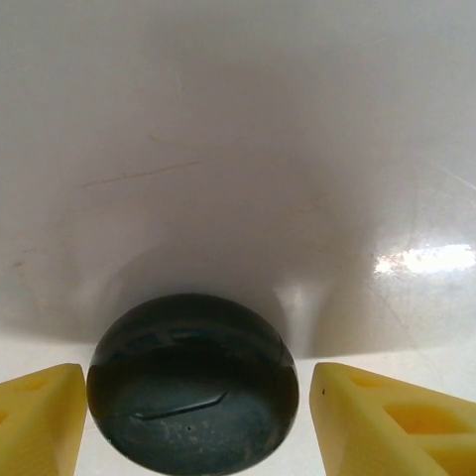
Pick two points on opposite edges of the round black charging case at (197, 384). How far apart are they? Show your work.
True size ≈ 4.7 cm
Edges: (86, 384), (297, 384)
Apparent size = 297 - 86 = 211 px
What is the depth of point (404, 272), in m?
0.087
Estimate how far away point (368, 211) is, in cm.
8.1
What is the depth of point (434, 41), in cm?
6.7
